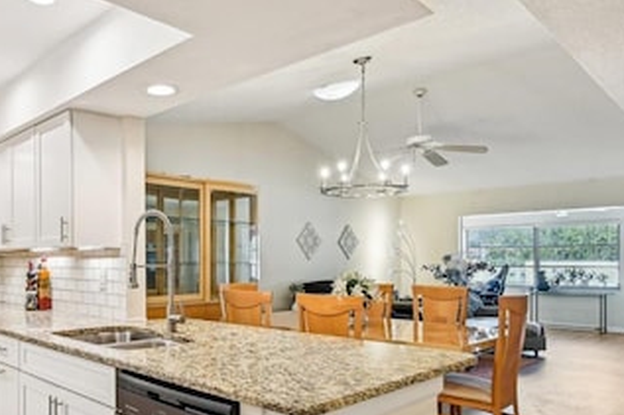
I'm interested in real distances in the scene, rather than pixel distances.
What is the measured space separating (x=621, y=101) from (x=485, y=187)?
215 inches

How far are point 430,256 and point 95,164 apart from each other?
26.6 ft

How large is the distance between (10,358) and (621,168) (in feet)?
28.2

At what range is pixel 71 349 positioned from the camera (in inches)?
77.7

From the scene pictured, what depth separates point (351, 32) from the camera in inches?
88.0

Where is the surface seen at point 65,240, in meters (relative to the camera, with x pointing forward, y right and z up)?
(2.97, -1.46, -0.20)

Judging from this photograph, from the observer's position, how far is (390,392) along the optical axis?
5.28 feet

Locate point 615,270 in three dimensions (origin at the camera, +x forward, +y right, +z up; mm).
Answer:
(9646, 4714, -1078)

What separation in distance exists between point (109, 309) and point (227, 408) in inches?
82.0

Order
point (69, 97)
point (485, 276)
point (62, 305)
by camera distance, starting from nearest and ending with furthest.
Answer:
point (69, 97)
point (62, 305)
point (485, 276)

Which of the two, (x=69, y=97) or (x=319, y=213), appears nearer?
(x=69, y=97)

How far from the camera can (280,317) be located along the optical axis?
5.21m

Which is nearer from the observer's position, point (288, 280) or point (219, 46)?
point (219, 46)

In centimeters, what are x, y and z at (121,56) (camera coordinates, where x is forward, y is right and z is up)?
(251, -92, 72)

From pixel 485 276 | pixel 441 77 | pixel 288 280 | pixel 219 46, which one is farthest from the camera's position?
pixel 485 276

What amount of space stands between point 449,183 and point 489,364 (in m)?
5.64

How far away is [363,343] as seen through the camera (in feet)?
7.88

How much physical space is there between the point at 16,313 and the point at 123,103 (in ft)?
5.32

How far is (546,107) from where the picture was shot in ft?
22.0

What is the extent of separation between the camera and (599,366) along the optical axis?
21.7ft

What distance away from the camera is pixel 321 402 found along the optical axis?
1337 mm

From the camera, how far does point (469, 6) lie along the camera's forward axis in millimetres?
3954
